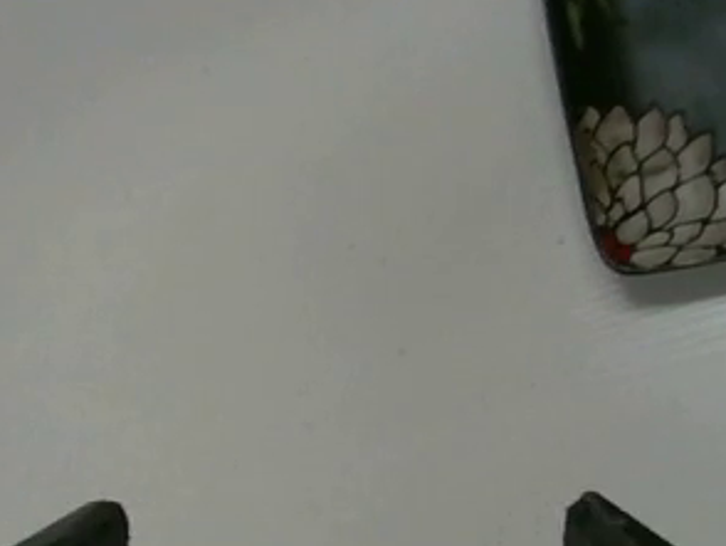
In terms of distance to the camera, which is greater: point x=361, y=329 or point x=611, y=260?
Point x=361, y=329.
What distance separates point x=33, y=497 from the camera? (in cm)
53.0 centimetres.
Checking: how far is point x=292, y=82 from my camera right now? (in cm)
50.9 centimetres.
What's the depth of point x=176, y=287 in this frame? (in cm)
51.4 centimetres.
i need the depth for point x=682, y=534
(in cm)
38.0 centimetres.
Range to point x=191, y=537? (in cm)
47.9 centimetres.
